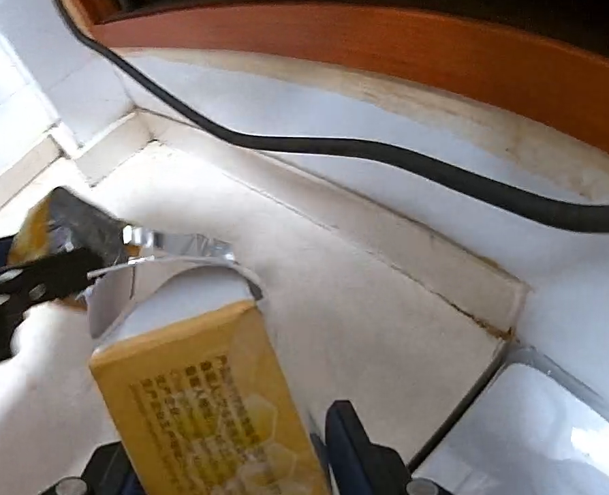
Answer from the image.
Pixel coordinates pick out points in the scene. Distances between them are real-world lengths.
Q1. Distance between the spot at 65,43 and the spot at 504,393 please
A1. 17.9in

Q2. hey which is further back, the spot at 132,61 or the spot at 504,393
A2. the spot at 132,61

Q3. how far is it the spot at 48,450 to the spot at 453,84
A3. 11.4in

